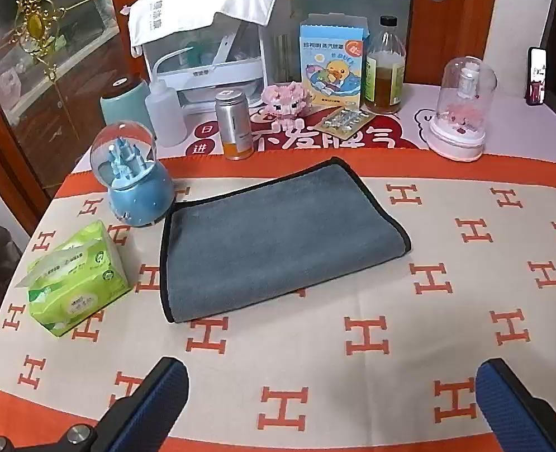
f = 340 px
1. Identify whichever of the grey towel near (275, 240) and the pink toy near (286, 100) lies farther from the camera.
The pink toy lies farther out.
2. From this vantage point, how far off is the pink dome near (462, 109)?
481 millimetres from the camera.
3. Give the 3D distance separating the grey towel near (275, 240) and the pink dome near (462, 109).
Best guess: 369 millimetres.
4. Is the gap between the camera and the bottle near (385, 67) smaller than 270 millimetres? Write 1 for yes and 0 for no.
0
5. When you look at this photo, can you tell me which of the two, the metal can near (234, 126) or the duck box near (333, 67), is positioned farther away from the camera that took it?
Probably the duck box.
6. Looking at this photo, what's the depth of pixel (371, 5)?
Looks like 671 millimetres.
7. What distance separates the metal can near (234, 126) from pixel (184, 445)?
I'd say 450 millimetres.
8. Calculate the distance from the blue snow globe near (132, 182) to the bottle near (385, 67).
Looks like 472 millimetres.
